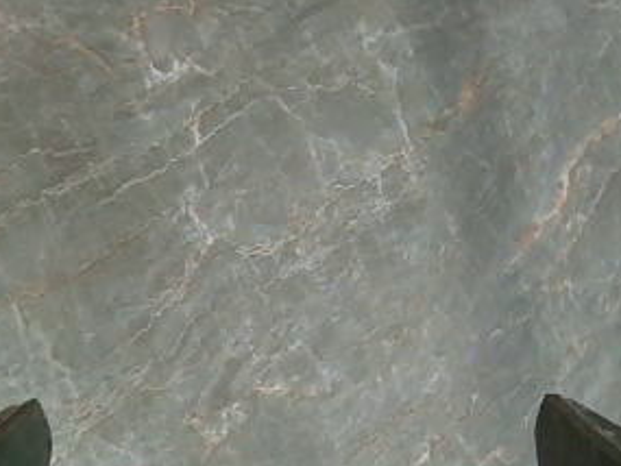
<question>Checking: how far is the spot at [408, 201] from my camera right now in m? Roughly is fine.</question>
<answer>0.47 m</answer>
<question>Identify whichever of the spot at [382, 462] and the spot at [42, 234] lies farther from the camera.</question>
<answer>The spot at [382, 462]</answer>
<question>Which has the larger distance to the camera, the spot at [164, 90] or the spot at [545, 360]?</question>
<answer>The spot at [545, 360]</answer>
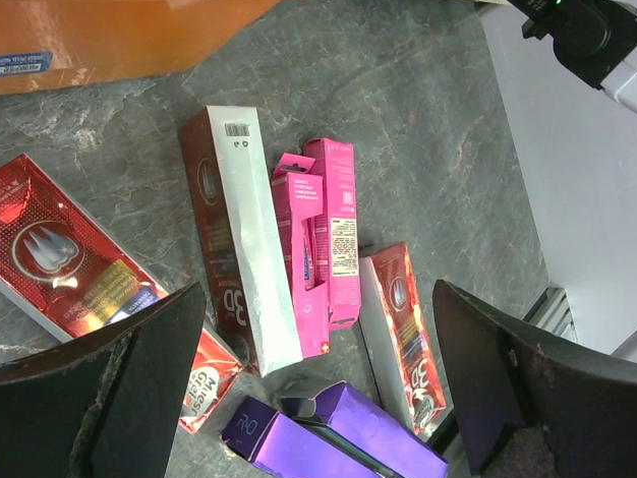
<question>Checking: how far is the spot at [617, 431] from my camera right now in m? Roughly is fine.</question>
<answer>0.06 m</answer>
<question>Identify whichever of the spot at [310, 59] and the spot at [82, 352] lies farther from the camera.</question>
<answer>The spot at [310, 59]</answer>
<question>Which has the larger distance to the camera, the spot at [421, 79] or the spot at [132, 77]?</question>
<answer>The spot at [421, 79]</answer>
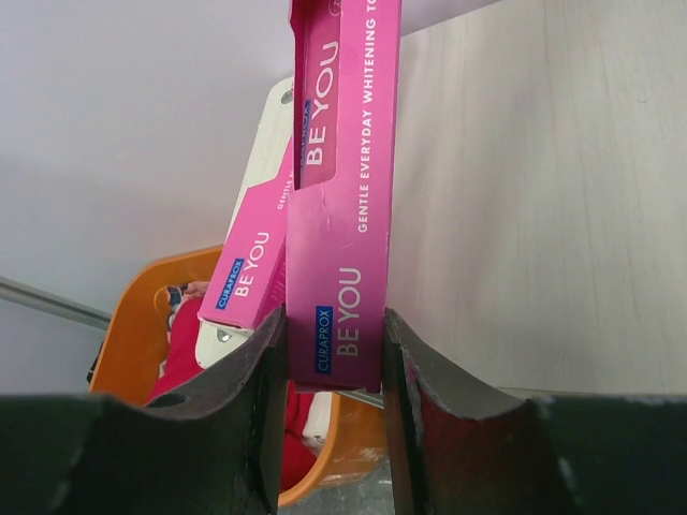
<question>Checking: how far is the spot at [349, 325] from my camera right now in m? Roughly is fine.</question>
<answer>0.13 m</answer>
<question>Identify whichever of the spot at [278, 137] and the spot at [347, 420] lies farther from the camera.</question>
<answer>The spot at [347, 420]</answer>
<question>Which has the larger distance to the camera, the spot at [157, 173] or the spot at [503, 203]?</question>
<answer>The spot at [157, 173]</answer>
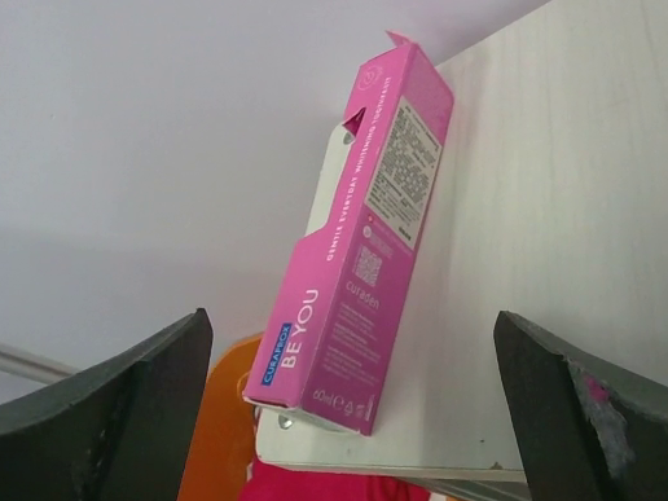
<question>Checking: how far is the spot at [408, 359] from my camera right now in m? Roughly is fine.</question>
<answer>0.18 m</answer>
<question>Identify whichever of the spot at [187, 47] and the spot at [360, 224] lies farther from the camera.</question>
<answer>The spot at [187, 47]</answer>
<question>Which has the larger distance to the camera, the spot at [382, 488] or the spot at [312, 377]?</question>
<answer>The spot at [382, 488]</answer>
